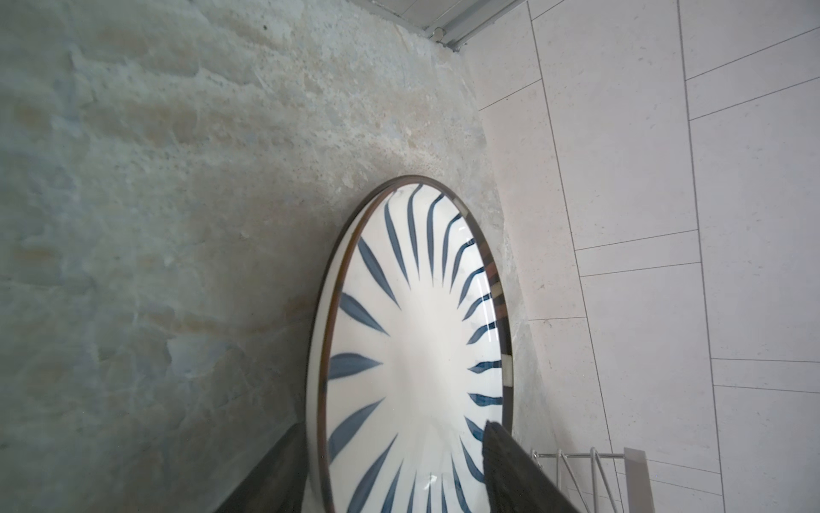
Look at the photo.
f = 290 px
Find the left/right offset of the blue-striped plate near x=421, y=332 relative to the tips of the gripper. right: 17 millimetres
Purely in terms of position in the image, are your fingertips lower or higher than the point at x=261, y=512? higher
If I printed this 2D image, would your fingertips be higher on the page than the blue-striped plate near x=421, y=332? no
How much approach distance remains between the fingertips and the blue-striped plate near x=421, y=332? around 77 millimetres
